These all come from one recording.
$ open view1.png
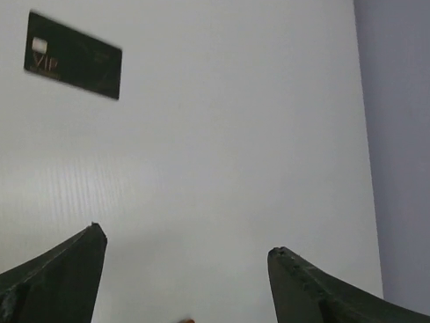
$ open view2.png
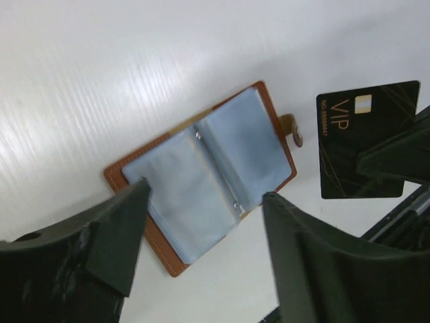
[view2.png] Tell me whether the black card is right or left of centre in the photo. right
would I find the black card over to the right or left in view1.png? left
